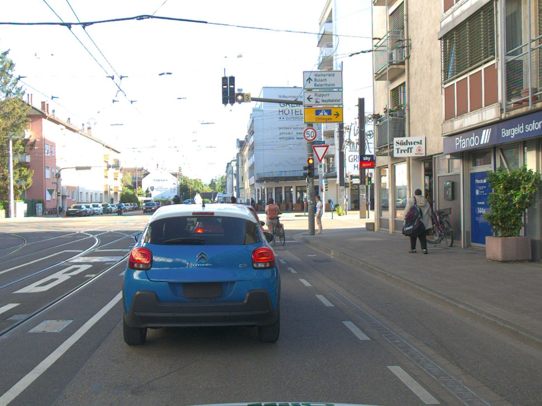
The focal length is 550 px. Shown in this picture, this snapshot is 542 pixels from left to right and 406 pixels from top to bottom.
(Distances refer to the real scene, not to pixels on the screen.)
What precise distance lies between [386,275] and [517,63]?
4.97 m

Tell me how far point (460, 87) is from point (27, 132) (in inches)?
2170

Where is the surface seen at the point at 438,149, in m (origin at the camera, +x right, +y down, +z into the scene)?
(5.10, -1.57, 16.76)

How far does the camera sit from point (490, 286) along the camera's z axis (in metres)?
8.71

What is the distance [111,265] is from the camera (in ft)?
42.9

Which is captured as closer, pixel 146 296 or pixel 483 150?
pixel 146 296

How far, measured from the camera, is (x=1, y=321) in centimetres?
696

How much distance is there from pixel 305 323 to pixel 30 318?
366cm

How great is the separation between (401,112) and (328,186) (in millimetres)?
48797

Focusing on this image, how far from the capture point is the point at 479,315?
23.3 ft

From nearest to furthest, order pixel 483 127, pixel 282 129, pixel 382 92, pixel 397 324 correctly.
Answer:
1. pixel 397 324
2. pixel 483 127
3. pixel 382 92
4. pixel 282 129

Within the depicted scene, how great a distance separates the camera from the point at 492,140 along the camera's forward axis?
12.6 m

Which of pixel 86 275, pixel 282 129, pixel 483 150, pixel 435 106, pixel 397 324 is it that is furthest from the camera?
pixel 282 129

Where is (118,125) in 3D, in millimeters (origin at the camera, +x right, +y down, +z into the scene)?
(-19042, -9274, 67682)

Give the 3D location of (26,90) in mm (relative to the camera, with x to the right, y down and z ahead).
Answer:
(-26849, -11772, 59588)

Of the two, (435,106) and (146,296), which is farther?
(435,106)

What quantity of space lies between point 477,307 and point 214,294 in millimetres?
3810

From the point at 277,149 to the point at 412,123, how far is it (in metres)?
55.5

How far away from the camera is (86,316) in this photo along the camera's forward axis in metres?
7.40

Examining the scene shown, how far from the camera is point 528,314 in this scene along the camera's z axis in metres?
6.81

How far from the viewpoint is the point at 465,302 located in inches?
302

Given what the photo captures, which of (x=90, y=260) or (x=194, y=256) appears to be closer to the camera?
(x=194, y=256)

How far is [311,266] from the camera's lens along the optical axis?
1345cm
